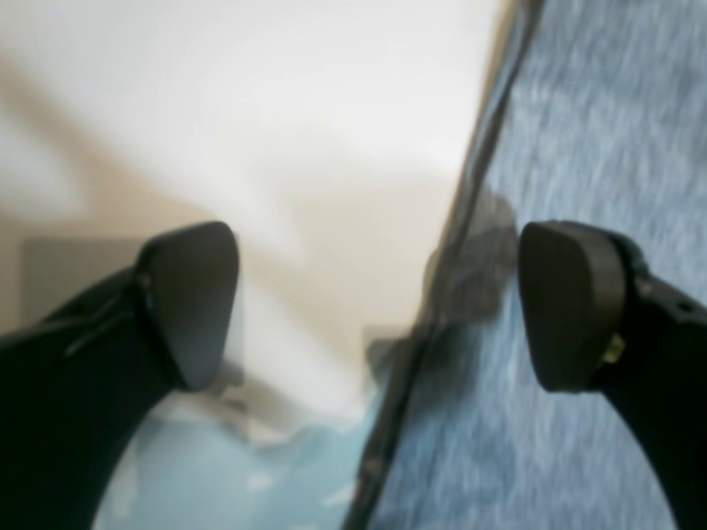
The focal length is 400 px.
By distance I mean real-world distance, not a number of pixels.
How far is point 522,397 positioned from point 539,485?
2.9 cm

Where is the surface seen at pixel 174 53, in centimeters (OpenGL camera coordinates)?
(-4.9, 5.9, -11.6)

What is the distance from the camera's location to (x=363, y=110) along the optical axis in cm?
11.8

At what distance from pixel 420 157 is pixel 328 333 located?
6.0 cm

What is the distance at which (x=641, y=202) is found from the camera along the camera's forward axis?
0.128 meters

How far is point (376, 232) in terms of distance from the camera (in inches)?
4.70

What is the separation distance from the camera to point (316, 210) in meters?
0.118

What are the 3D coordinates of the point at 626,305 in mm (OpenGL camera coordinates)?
(47, -7, -65)

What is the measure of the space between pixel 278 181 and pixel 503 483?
11.6 cm

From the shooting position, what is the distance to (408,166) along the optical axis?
0.393 feet

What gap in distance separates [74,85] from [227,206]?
0.051 meters

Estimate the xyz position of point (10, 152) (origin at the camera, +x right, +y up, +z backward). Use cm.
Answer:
(-9.1, 3.0, -11.3)

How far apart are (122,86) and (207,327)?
2.95 inches

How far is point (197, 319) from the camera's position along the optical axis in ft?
0.276

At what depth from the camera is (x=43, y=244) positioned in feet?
0.376

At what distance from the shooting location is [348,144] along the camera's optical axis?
0.388 ft

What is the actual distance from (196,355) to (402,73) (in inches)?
3.78

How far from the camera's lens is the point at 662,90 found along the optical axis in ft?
0.417
